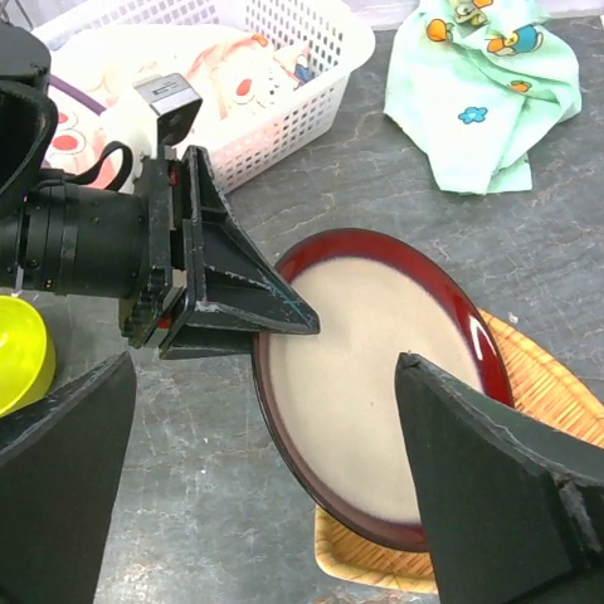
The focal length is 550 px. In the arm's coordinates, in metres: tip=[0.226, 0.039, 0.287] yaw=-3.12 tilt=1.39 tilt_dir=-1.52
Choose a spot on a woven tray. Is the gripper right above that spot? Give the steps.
Woven tray: pixel (553, 397)
Going straight down, the gripper lands at: (307, 475)
Gap right in the image ≈ 0.171 m
Gap up in the image ≈ 0.072 m
Image right, in the arm's axes = (cos(yaw), sin(yaw)) = (cos(-3.12), sin(-3.12)) = (-1.000, -0.022)
Image up, in the arm's axes = (-sin(yaw), cos(yaw)) = (0.022, -1.000)
Move = gap right * image right + gap up * image up = 0.171 * (-1.000, -0.022) + 0.072 * (0.022, -1.000) = (-0.169, -0.076) m
Target = tip + move = (0.226, 0.039) + (-0.169, -0.076) = (0.057, -0.037) m
Distance to move = sqrt((-0.169)^2 + (-0.076)^2) = 0.185 m
Lined up (within 0.02 m)? 0.185 >= 0.02, so no
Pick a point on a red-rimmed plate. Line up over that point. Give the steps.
Red-rimmed plate: pixel (315, 389)
Going straight down, the gripper lands at: (307, 475)
Gap right in the image ≈ 0.005 m
Gap up in the image ≈ 0.050 m
Image right, in the arm's axes = (cos(yaw), sin(yaw)) = (cos(-3.12), sin(-3.12)) = (-1.000, -0.022)
Image up, in the arm's axes = (-sin(yaw), cos(yaw)) = (0.022, -1.000)
Move = gap right * image right + gap up * image up = 0.005 * (-1.000, -0.022) + 0.050 * (0.022, -1.000) = (-0.004, -0.050) m
Target = tip + move = (0.226, 0.039) + (-0.004, -0.050) = (0.222, -0.011) m
Distance to move = sqrt((-0.004)^2 + (-0.050)^2) = 0.050 m
Already lined up (within 0.02 m)? 0.050 >= 0.02, so no
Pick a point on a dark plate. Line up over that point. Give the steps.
Dark plate: pixel (341, 242)
Going straight down, the gripper lands at: (307, 475)
Gap right in the image ≈ 0.026 m
Gap up in the image ≈ 0.144 m
Image right, in the arm's axes = (cos(yaw), sin(yaw)) = (cos(-3.12), sin(-3.12)) = (-1.000, -0.022)
Image up, in the arm's axes = (-sin(yaw), cos(yaw)) = (0.022, -1.000)
Move = gap right * image right + gap up * image up = 0.026 * (-1.000, -0.022) + 0.144 * (0.022, -1.000) = (-0.023, -0.145) m
Target = tip + move = (0.226, 0.039) + (-0.023, -0.145) = (0.203, -0.106) m
Distance to move = sqrt((-0.023)^2 + (-0.145)^2) = 0.147 m
Already lined up (within 0.02 m)? 0.147 >= 0.02, so no
